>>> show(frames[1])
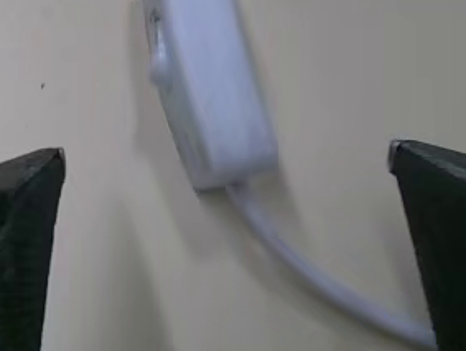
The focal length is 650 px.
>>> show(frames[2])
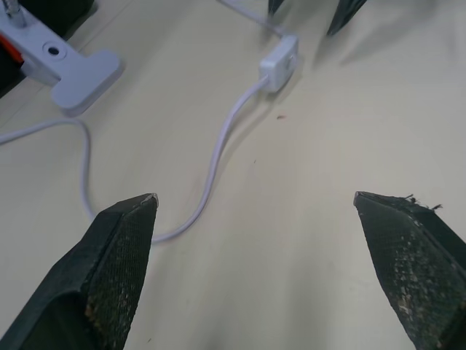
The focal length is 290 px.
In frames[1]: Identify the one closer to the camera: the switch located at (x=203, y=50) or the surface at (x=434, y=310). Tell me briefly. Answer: It's the surface at (x=434, y=310).
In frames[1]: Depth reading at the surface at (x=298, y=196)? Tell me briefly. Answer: Around 6.3 in.
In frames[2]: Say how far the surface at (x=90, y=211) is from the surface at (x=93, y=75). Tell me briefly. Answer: I get 5.5 in.
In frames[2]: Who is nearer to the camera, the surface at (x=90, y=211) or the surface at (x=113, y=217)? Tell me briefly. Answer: The surface at (x=113, y=217), I think.
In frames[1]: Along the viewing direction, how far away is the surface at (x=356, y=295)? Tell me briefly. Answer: Its depth is about 6.0 in.
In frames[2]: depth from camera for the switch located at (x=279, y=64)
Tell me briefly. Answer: It's roughly 8.6 in from the lens.
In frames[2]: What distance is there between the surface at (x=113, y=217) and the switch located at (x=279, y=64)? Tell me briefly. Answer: My estimate is 7.3 in.
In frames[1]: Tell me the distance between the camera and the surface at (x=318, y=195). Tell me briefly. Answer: 6.3 in from the camera.
